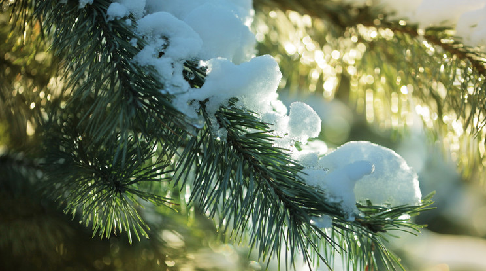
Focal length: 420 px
The depth at the snow clump at x=362, y=177 is 33 centimeters.
In camera coordinates, the pine branch at x=278, y=198 has a depth of 31 centimeters.
Of pixel x=481, y=31 and pixel x=187, y=114, the shallower in depth is pixel x=187, y=114.
From the look of it, pixel x=264, y=177 is 31 centimeters from the camera.
From the viewpoint of this photo, pixel x=228, y=21 is 35 centimeters away.
